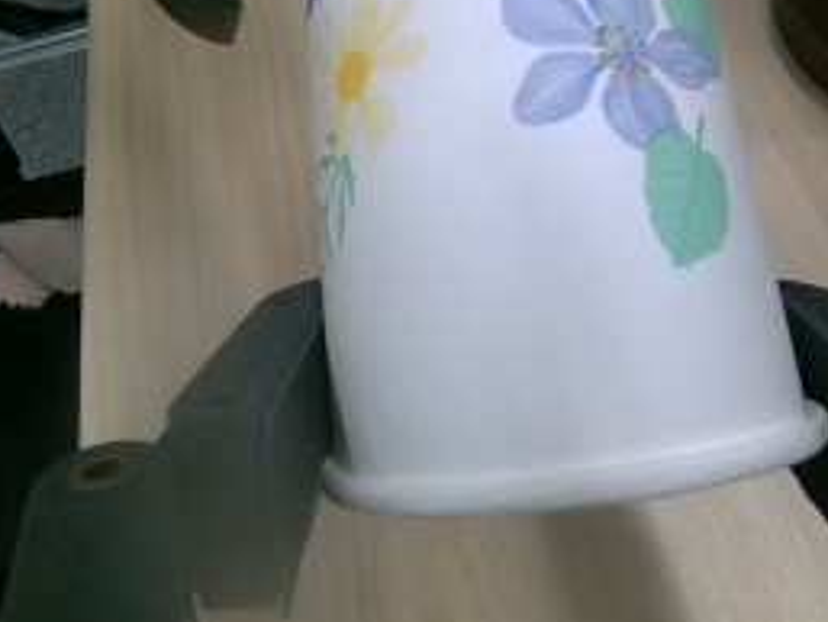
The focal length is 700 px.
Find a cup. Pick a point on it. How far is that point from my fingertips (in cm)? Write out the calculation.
Where the fingertips would meet: pixel (547, 323), depth ~ 11.2 cm
Cup: pixel (562, 346), depth ~ 5.6 cm
Ahead = object depth - fingertip depth = 5.6 - 11.2 = -5.6 cm
Right of the fingertips ~ -0.3 cm
Down from the fingertips ~ -0.1 cm
Distance = sqrt(ahead**2 + right**2 + down**2) = sqrt((-5.6)**2 + (-0.3)**2 + (-0.1)**2) = 5.6 cm
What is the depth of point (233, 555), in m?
0.061
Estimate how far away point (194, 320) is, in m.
0.176
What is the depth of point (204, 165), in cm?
20.0
